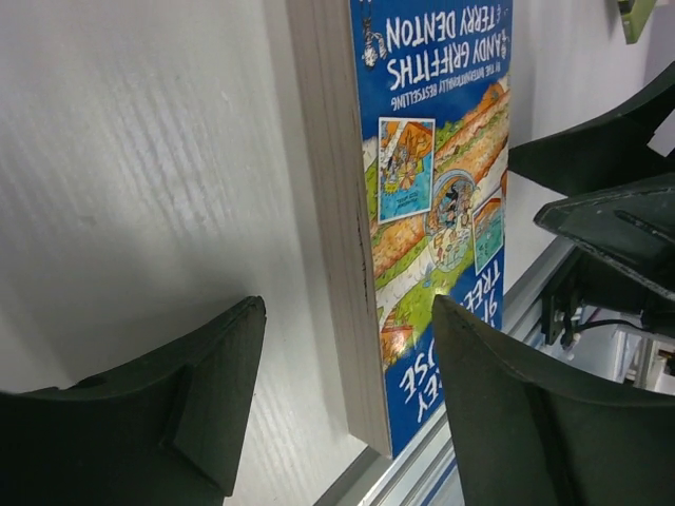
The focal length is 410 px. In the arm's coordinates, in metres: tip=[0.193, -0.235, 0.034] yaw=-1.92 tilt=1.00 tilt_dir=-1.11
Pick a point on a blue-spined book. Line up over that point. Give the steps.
Blue-spined book: pixel (432, 57)
Going straight down, the gripper lands at: (302, 293)
Offset right in the image ≈ 0.046 m
Offset up in the image ≈ 0.090 m
Image right, in the arm's axes = (cos(yaw), sin(yaw)) = (cos(-1.92), sin(-1.92)) = (-0.342, -0.940)
Image up, in the arm's axes = (-sin(yaw), cos(yaw)) = (0.940, -0.342)
Move = offset right × image right + offset up × image up = 0.046 × (-0.342, -0.940) + 0.090 × (0.940, -0.342) = (0.069, -0.074) m
Goal = tip + move = (0.193, -0.235) + (0.069, -0.074) = (0.262, -0.309) m
Distance to move = √(0.069² + (-0.074)²) = 0.101 m
Lined up already (within 0.02 m)? 0.101 ≥ 0.02, so no
